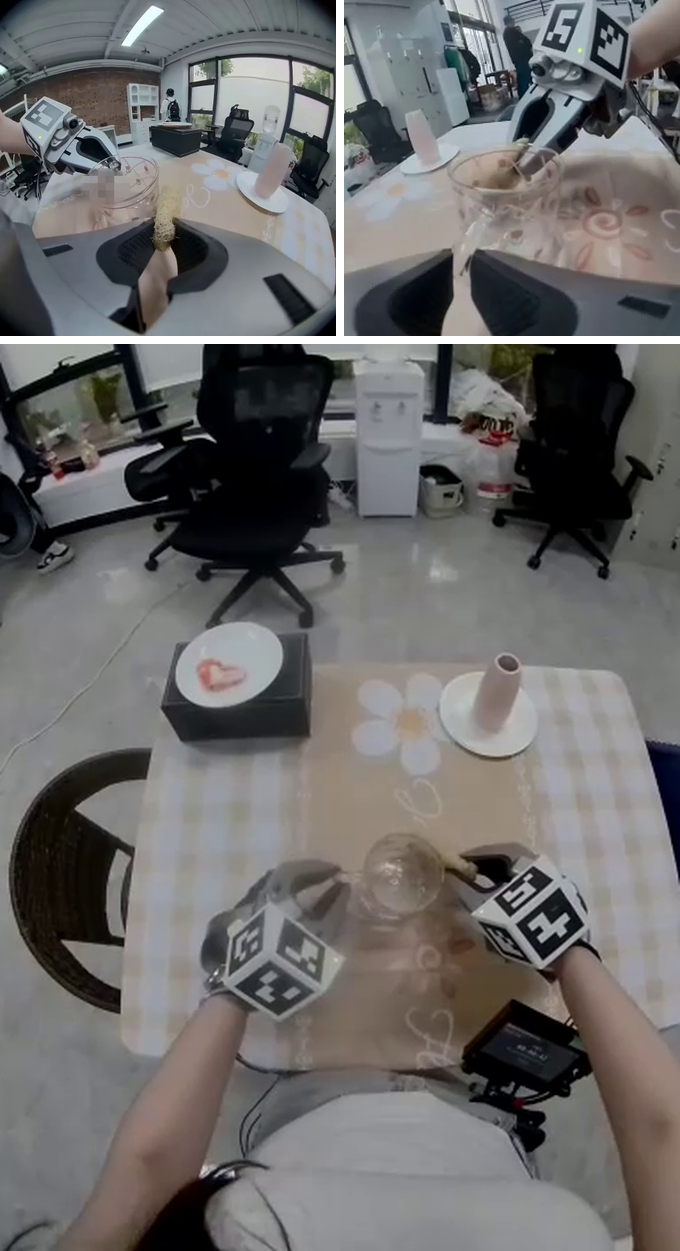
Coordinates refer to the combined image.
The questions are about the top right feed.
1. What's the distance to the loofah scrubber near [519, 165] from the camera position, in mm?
197 mm
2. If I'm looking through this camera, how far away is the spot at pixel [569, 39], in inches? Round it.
6 in
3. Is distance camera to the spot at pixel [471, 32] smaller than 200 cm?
No
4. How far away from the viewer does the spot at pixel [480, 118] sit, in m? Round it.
2.91 m
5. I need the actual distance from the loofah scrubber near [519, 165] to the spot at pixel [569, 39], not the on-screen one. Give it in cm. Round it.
14 cm
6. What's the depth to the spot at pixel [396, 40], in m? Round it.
1.55 m
